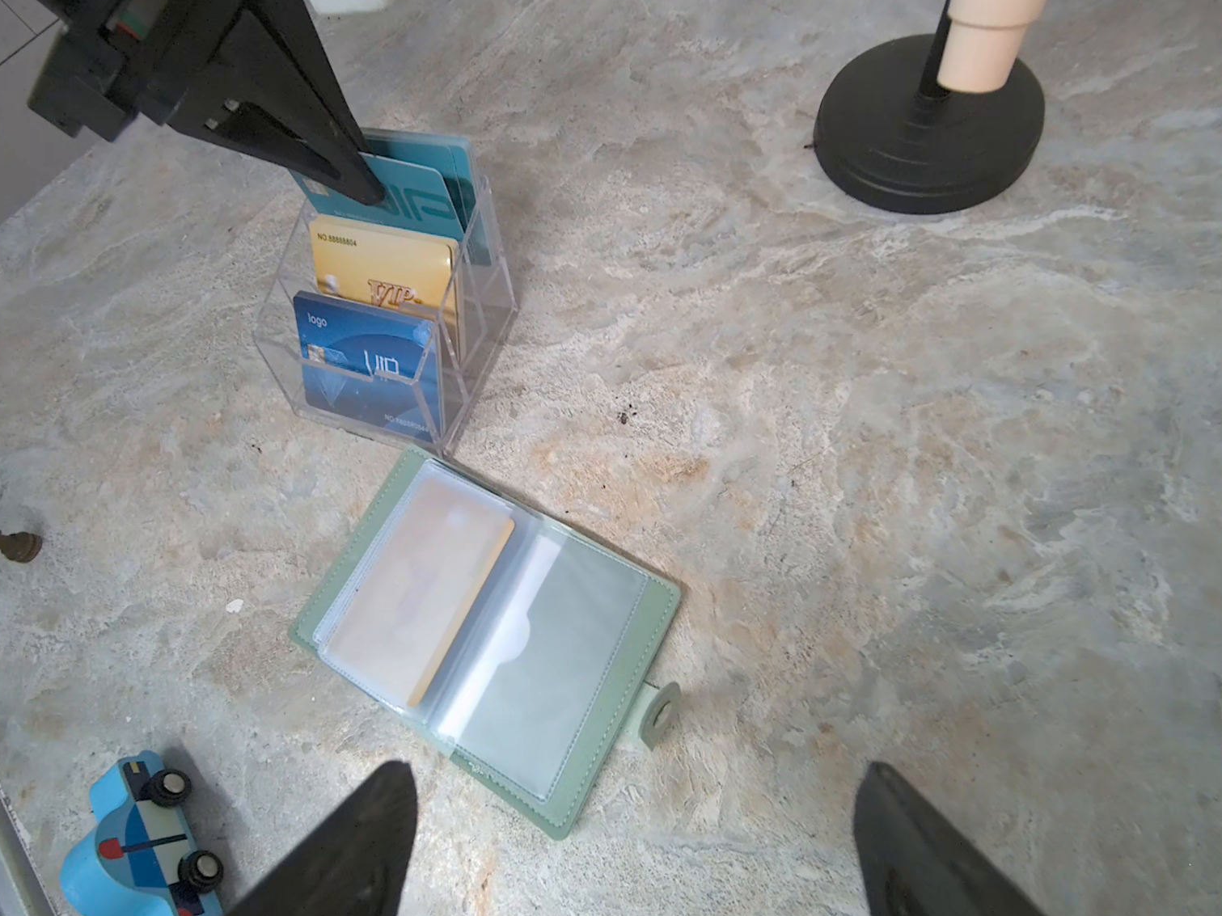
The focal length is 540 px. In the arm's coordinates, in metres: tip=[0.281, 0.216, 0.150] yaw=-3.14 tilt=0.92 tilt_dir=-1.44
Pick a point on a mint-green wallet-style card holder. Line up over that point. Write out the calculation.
Mint-green wallet-style card holder: pixel (530, 697)
Spot straight below the gripper: (674, 774)
Offset right in the image ~ -0.060 m
Offset up in the image ~ 0.027 m
Image right, in the arm's axes = (cos(yaw), sin(yaw)) = (cos(-3.14), sin(-3.14)) = (-1.000, -0.002)
Image up, in the arm's axes = (-sin(yaw), cos(yaw)) = (0.002, -1.000)
Move = offset right * image right + offset up * image up = -0.060 * (-1.000, -0.002) + 0.027 * (0.002, -1.000) = (0.060, -0.027) m
Goal = tip + move = (0.281, 0.216) + (0.060, -0.027) = (0.341, 0.189) m
Length of the move = sqrt(0.060**2 + (-0.027)**2) = 0.066 m
Lined up to begin with (within 0.02 m)? 0.066 >= 0.02, so no
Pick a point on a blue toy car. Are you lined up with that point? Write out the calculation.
Blue toy car: pixel (141, 879)
Spot straight below the gripper: (674, 774)
Offset right in the image ~ -0.204 m
Offset up in the image ~ -0.033 m
Image right, in the arm's axes = (cos(yaw), sin(yaw)) = (cos(-3.14), sin(-3.14)) = (-1.000, -0.002)
Image up, in the arm's axes = (-sin(yaw), cos(yaw)) = (0.002, -1.000)
Move = offset right * image right + offset up * image up = -0.204 * (-1.000, -0.002) + (-0.033) * (0.002, -1.000) = (0.204, 0.033) m
Goal = tip + move = (0.281, 0.216) + (0.204, 0.033) = (0.485, 0.249) m
Length of the move = sqrt(0.204**2 + 0.033**2) = 0.207 m
Lined up (within 0.02 m)? 0.207 >= 0.02, so no
